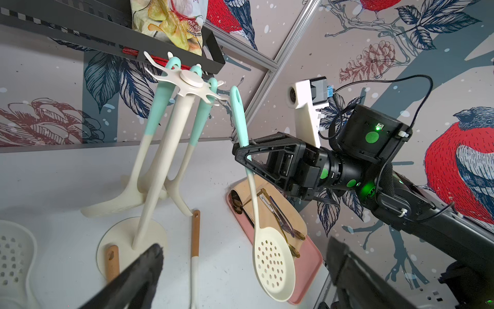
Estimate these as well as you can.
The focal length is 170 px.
For alignment with the handle at <194, 241>, what lateral step should the arm take?
Answer:
left by 5.4 in
Give the depth of the handle at <194, 241> relative to the camera.
Answer:
18.4 in
